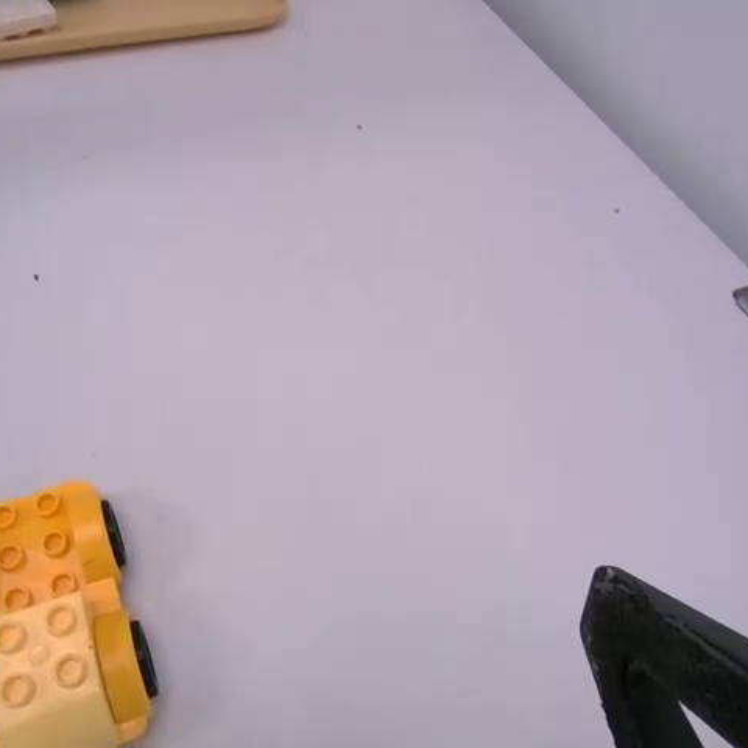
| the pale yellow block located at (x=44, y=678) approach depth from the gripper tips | 58 mm |
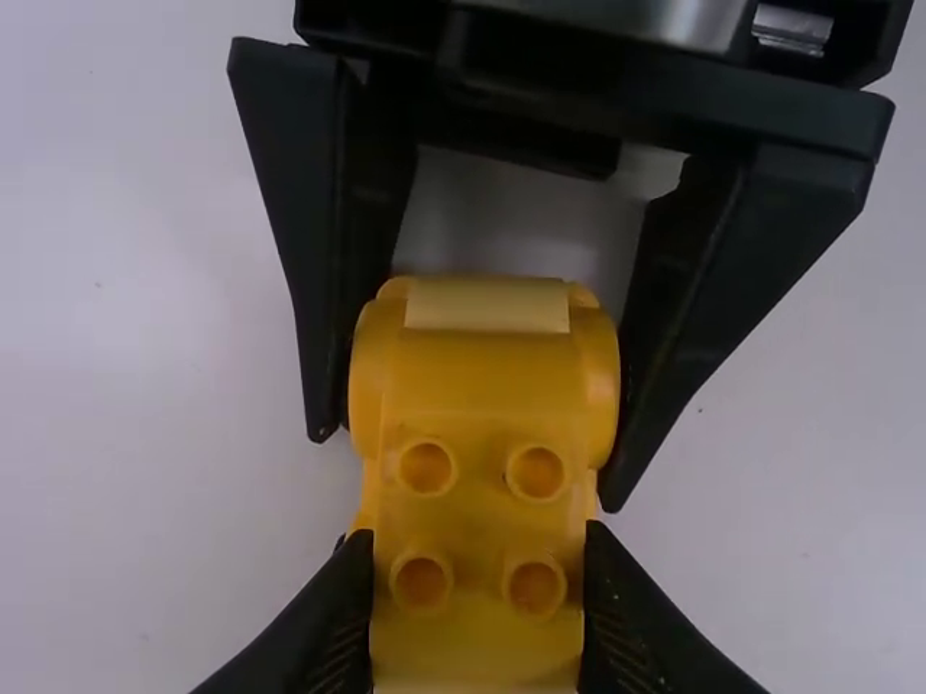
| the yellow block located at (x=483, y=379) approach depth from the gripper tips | 8 mm |
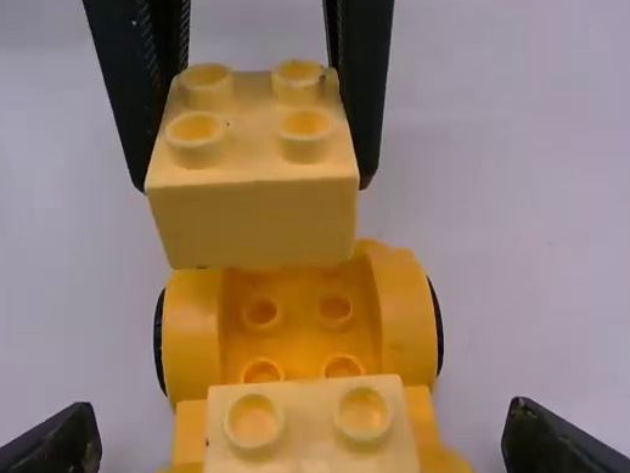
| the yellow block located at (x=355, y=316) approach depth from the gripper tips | 16 mm |
